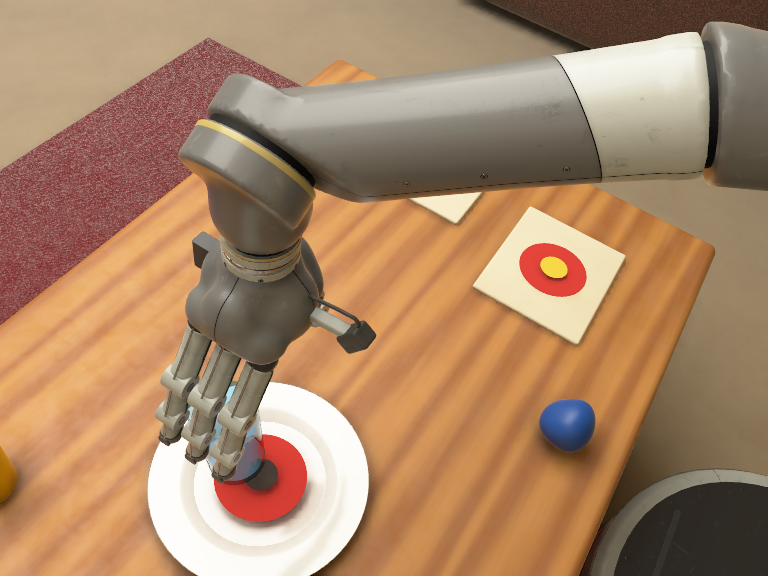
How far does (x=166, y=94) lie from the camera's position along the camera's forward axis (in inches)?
77.50

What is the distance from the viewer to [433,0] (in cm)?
249.4

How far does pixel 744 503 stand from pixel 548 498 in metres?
0.475

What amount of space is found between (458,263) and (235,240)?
2.243 feet

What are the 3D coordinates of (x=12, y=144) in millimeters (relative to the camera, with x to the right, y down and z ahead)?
(-929, -359, 1802)

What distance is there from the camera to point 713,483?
1.197m

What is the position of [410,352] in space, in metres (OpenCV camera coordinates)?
(0.038, 0.091, 1.021)

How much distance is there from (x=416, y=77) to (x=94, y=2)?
7.037 ft

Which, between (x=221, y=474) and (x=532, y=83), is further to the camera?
(x=221, y=474)

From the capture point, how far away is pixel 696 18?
2113 millimetres

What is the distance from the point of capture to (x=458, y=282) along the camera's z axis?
111.3 centimetres

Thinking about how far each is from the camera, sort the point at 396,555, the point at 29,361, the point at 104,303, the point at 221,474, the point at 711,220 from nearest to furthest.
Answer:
1. the point at 221,474
2. the point at 396,555
3. the point at 29,361
4. the point at 104,303
5. the point at 711,220

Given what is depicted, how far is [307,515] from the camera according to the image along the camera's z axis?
85.3cm

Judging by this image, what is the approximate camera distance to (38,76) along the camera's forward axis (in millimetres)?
1971

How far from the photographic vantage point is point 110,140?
1.831 metres

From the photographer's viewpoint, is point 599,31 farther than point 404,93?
Yes

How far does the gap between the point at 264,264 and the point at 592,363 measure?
0.678 meters

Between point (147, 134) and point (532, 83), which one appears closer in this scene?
point (532, 83)

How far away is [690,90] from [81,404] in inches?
31.43

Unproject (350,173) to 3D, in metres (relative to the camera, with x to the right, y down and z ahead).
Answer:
(-0.020, -0.067, 0.425)

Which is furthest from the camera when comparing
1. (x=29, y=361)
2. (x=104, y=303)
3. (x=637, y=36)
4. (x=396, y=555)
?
(x=637, y=36)

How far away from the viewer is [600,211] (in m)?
1.257

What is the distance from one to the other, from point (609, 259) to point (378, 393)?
0.467 metres
